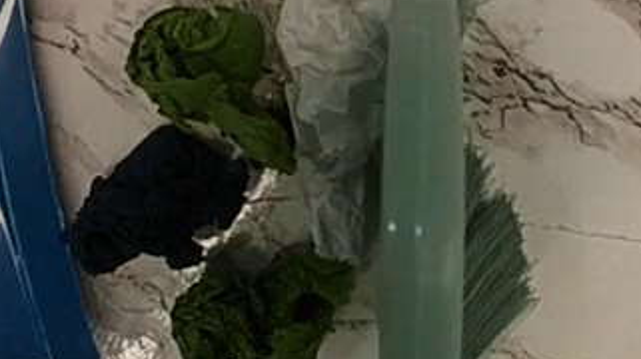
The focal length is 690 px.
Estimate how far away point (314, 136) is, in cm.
17.3
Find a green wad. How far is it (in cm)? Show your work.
Location: (196, 58)
Edges: (204, 124), (255, 19)
Size in pixels = √((255 - 204)² + (124 - 19)²) = 117 px
True size ≈ 2.9 cm
Depth = focal length × true size / size in pixels = 690 × 2.9 / 117 = 17.1 cm
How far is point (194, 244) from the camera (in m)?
0.187
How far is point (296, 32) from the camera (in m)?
0.172
